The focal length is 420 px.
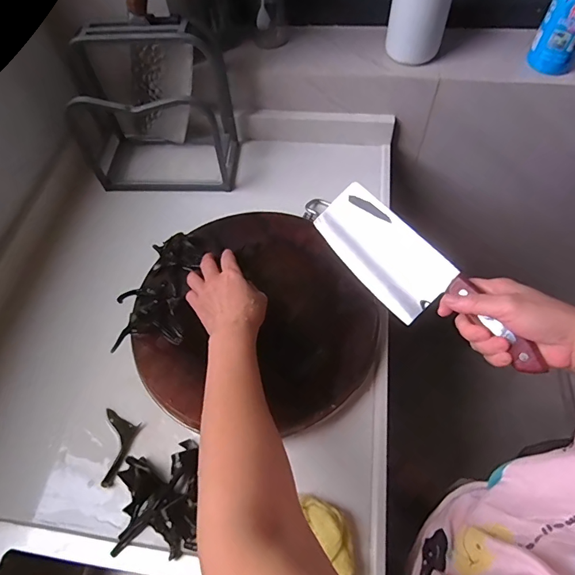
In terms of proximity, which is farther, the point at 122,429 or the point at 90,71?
the point at 90,71

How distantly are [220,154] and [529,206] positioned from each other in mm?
618

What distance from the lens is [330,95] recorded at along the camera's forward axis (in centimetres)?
68.3

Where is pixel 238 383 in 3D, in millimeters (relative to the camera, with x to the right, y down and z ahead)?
(-42, 81, 357)

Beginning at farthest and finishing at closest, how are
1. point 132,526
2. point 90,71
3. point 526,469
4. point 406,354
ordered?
point 406,354, point 90,71, point 132,526, point 526,469

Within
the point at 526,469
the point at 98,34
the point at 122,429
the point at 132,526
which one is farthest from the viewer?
the point at 98,34

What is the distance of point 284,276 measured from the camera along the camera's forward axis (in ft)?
1.803

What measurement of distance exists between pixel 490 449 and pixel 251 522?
1221 millimetres

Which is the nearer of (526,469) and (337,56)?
(526,469)

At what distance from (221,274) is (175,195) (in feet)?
0.942

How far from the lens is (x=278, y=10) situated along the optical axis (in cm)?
67.3

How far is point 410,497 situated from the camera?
1194 millimetres

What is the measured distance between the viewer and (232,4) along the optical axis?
25.99 inches

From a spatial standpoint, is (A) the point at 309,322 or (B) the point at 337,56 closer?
(A) the point at 309,322

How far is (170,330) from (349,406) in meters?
0.237

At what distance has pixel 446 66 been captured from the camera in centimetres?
64.5

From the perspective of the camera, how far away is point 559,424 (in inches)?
47.61

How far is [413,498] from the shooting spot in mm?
1194

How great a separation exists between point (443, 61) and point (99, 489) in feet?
2.468

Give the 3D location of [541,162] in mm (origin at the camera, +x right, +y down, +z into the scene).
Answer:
(454, -223, 760)

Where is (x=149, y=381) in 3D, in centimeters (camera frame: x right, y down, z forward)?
(-16.2, 11.0, 49.0)

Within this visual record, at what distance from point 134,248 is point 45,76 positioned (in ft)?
0.958

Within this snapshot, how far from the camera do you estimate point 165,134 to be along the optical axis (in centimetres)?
72.8
